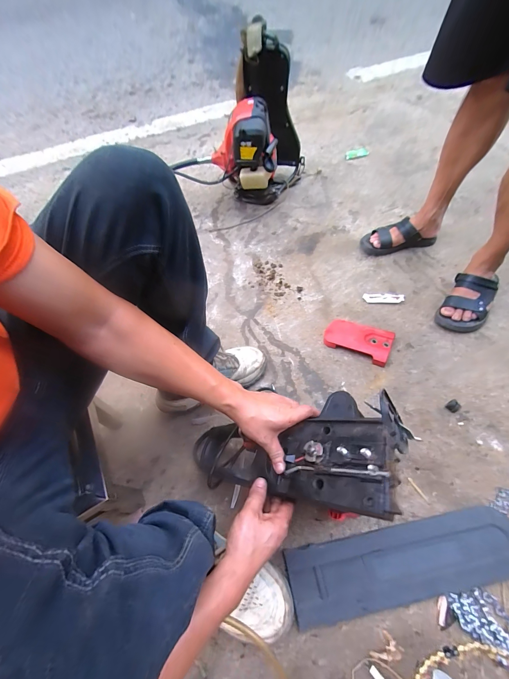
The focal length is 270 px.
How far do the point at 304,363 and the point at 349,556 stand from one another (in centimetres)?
39.9

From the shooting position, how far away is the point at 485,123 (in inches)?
23.78

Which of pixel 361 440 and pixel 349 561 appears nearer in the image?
pixel 361 440

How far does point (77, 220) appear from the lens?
303 mm

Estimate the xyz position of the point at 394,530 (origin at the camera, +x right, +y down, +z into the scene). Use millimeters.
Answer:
(255, 348, 487)

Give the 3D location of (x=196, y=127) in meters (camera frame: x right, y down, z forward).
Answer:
(-0.339, -1.231, 1.555)

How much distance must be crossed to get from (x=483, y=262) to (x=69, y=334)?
0.90 m

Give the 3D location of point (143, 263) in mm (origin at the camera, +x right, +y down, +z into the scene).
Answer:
(-139, -95, 335)

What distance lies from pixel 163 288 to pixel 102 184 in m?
0.14

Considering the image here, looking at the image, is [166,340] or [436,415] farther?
[436,415]

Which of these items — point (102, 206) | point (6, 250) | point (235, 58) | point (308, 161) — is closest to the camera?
point (6, 250)

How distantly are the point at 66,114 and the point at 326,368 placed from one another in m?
2.36

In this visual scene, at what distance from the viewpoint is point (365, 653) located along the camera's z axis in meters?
0.41

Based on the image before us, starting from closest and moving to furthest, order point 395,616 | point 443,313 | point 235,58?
point 395,616
point 443,313
point 235,58

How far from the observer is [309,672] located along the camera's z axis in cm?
41.0

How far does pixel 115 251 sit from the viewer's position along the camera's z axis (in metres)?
0.31

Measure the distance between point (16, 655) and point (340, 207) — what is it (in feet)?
4.04

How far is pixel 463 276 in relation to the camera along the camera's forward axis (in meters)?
0.72

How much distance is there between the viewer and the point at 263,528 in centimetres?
35.0

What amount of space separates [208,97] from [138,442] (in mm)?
2104

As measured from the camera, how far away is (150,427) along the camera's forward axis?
2.117 feet

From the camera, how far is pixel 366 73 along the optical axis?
1623 mm

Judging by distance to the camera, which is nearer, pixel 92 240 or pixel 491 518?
pixel 92 240
